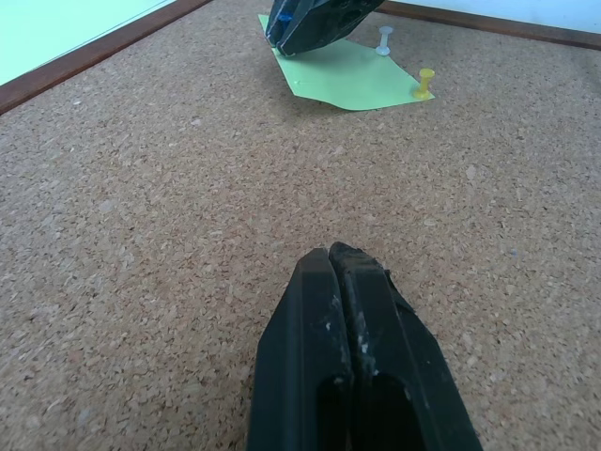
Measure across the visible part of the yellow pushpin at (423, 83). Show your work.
True span ≈ 1.3 cm
Edges: (421, 99), (426, 68)
Span in the image = √((426 - 421)² + (99 - 68)²) = 31 px
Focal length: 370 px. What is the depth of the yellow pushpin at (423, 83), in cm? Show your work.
Depth = focal length × true span / span in the image = 370 × 1.3 / 31 = 15.5 cm
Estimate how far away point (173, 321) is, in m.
0.10
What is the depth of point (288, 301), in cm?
7.6
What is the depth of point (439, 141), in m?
0.15
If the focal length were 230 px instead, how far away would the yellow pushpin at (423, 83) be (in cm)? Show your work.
Depth = focal length × true span / span in the image = 230 × 1.3 / 31 = 9.6 cm
